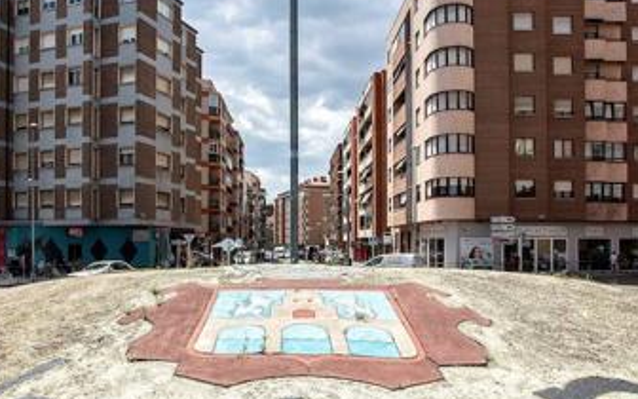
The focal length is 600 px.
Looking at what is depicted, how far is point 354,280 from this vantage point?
9631mm

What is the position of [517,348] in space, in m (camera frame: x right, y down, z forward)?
(2.44, 1.85, 7.42)

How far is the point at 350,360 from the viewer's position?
6623mm

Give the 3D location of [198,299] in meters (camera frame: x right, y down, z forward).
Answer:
(-1.77, 1.47, 8.60)

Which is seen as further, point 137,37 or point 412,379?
point 137,37

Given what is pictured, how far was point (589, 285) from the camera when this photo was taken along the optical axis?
11.6m

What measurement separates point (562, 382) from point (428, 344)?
4.98ft

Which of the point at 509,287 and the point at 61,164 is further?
the point at 61,164

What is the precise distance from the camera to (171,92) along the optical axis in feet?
153

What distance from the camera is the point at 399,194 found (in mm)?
54897

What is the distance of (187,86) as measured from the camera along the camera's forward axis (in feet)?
165

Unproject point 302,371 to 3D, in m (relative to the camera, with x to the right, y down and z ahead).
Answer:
(-0.18, 1.86, 6.34)

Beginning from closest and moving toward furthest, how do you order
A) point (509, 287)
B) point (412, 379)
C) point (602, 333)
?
1. point (412, 379)
2. point (602, 333)
3. point (509, 287)

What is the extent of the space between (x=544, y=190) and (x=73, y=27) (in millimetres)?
35618

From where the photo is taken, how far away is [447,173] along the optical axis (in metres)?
42.9

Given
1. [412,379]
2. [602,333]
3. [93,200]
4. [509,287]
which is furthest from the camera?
[93,200]

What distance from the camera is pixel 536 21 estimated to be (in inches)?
1775

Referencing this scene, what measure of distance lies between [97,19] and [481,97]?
91.2 ft

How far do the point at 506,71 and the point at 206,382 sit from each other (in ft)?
137

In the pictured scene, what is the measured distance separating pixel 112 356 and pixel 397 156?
167 ft

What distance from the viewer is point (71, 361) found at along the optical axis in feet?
22.3

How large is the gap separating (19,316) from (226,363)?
165 inches

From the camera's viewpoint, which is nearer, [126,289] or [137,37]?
[126,289]
